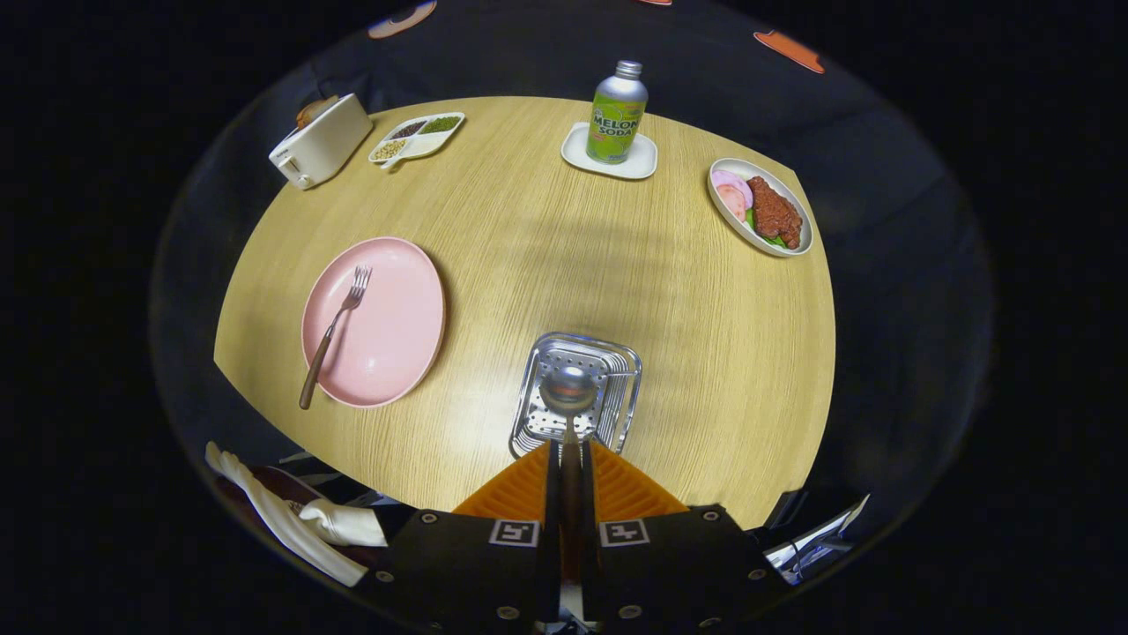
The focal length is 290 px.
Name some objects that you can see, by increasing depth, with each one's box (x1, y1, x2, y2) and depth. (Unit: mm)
1. pink plate: [301, 236, 444, 408], 260 mm
2. fork: [299, 265, 371, 409], 266 mm
3. brown meat: [747, 176, 802, 250], 303 mm
4. white divided dish: [368, 112, 465, 163], 316 mm
5. white divided dish: [560, 122, 657, 180], 339 mm

